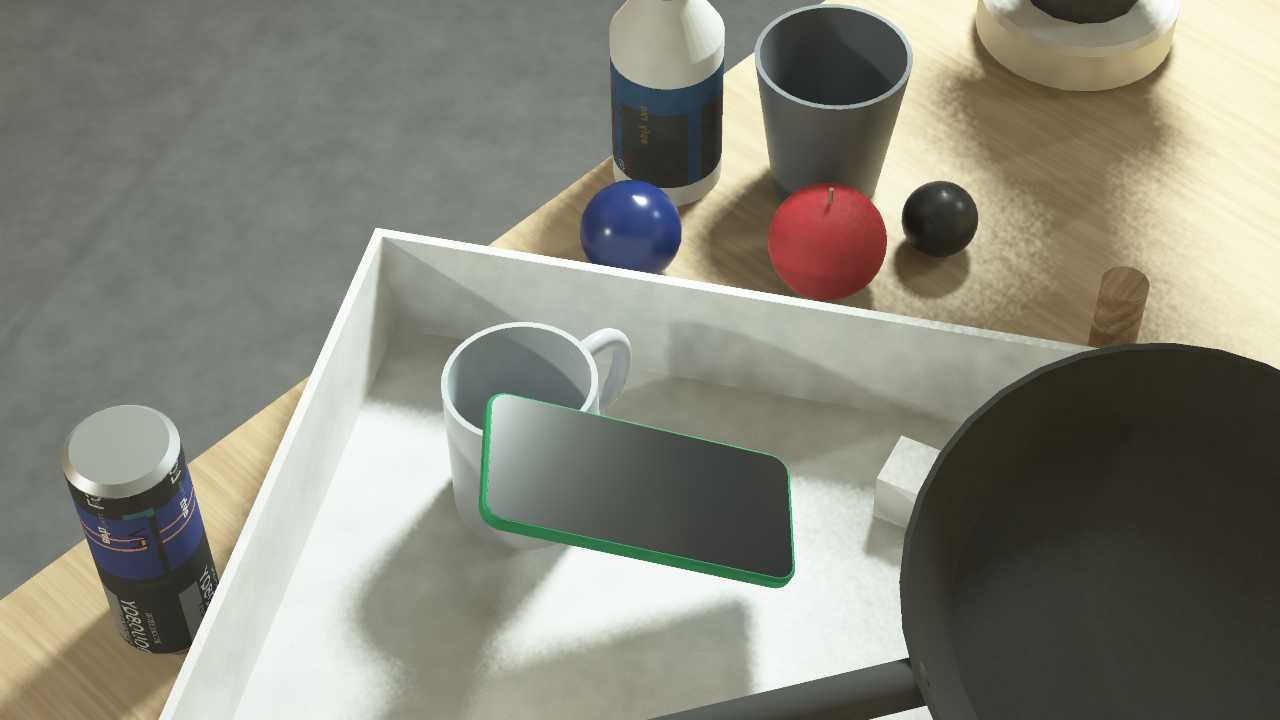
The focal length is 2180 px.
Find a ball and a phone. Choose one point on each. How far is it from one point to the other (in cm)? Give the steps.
Ball: at (939, 219), depth: about 119.7 cm
Phone: at (635, 491), depth: about 101.4 cm
Difference across the image: about 21.7 cm
Depth difference = 119.7 - 101.4 = 18.3 cm
Distance = sqrt(difference across the image^2 + depth difference^2) = sqrt(21.7^2 + 18.3^2) = 28.4 cm
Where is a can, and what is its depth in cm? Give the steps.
Position in the image: (142, 525)
Edge pixels: (90, 548), (199, 511)
Apparent size = sqrt((199 - 90)^2 + (548 - 511)^2) = 115 px
Actual size: about 5.1 cm
Distance from the camera = focal length * actual size / apparent size = 2180 * 5.1 / 115 = 96.7 cm
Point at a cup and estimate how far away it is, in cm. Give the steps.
Position in the image: (830, 73)
Edge pixels: (761, 104), (902, 99)
Apparent size = sqrt((902 - 761)^2 + (104 - 99)^2) = 141 px
Actual size: about 7.7 cm
Distance from the camera = focal length * actual size / apparent size = 2180 * 7.7 / 141 = 119.0 cm
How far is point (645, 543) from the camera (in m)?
1.00
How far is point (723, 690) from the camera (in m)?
1.04
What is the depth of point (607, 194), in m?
1.19
